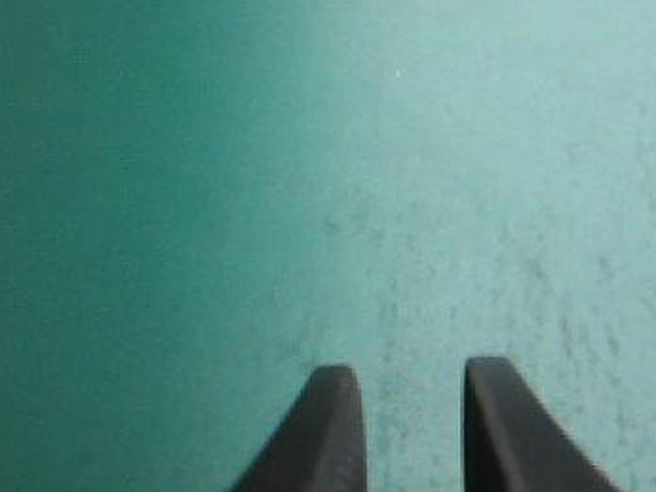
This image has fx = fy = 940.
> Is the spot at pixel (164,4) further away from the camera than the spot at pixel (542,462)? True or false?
True.
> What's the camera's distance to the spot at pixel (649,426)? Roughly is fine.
310 mm.
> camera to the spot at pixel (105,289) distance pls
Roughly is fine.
330 mm.
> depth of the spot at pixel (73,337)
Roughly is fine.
322 mm.
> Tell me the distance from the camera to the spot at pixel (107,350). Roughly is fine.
320 mm.
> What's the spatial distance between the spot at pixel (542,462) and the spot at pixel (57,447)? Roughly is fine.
241 mm.
